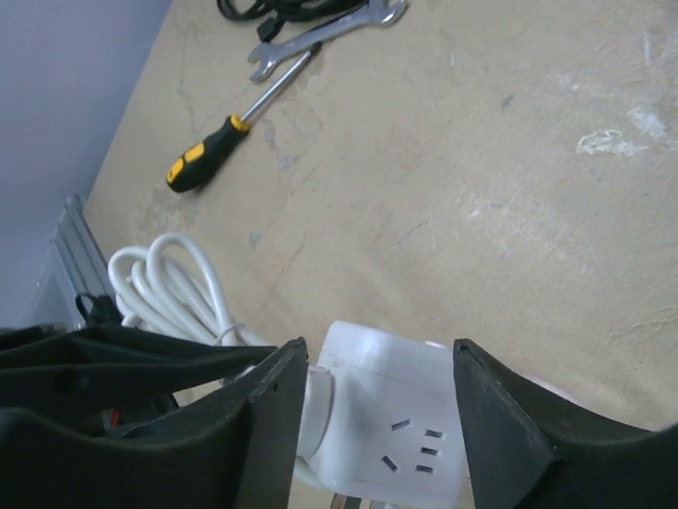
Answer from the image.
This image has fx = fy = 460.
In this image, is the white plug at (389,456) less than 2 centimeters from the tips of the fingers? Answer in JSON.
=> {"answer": false}
